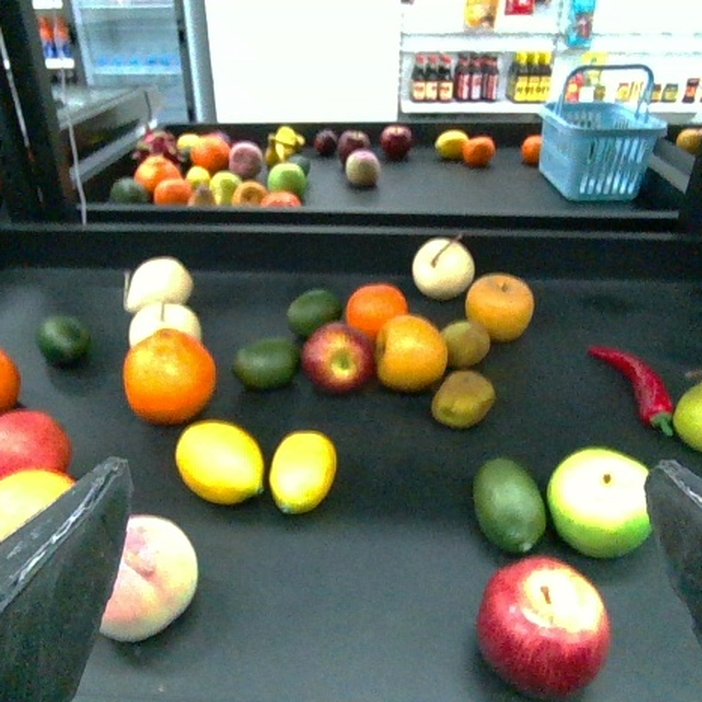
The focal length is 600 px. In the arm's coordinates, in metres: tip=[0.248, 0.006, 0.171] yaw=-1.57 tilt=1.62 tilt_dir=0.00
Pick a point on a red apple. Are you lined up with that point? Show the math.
Red apple: pixel (544, 624)
Spot straight below the gripper: below the image
Offset right in the image: about 0.112 m
Offset up in the image: about 0.167 m
Image right, in the arm's axes = (cos(yaw), sin(yaw)) = (cos(-1.57), sin(-1.57)) = (0.001, -1.000)
Image up, in the arm's axes = (-sin(yaw), cos(yaw)) = (1.000, 0.001)
Move = offset right * image right + offset up * image up = 0.112 * (0.001, -1.000) + 0.167 * (1.000, 0.001) = (0.167, -0.112) m
New position = tip + move = (0.248, 0.006) + (0.167, -0.112) = (0.415, -0.106) m
Length of the move = sqrt(0.167^2 + (-0.112)^2) = 0.201 m
Lined up (within 0.02 m)? 0.201 >= 0.02, so no
